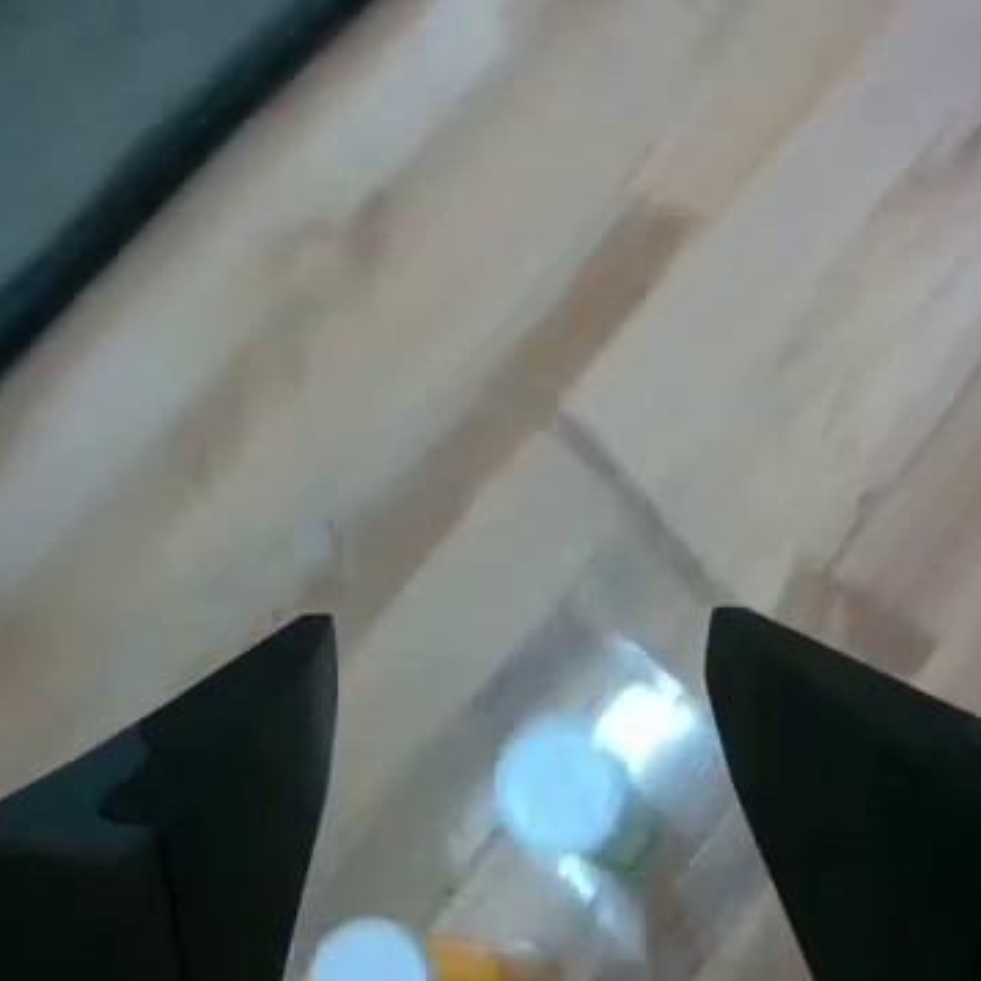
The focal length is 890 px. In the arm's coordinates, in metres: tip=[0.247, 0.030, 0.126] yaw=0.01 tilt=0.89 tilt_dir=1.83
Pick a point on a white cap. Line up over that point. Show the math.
White cap: pixel (564, 792)
Spot straight below the gripper: (606, 772)
Error right in the image ≈ -0.009 m
Error up in the image ≈ -0.003 m
Image right, in the arm's axes = (cos(yaw), sin(yaw)) = (cos(0.01), sin(0.01)) = (1.000, 0.010)
Image up, in the arm's axes = (-sin(yaw), cos(yaw)) = (-0.010, 1.000)
Move = error right × image right + error up × image up = -0.009 × (1.000, 0.010) + (-0.003) × (-0.010, 1.000) = (-0.009, -0.003) m
Goal = tip + move = (0.247, 0.030) + (-0.009, -0.003) = (0.238, 0.027) m
Distance to move = √((-0.009)² + (-0.003)²) = 0.009 m
Lined up to begin with (within 0.02 m)? 0.009 < 0.02, so yes
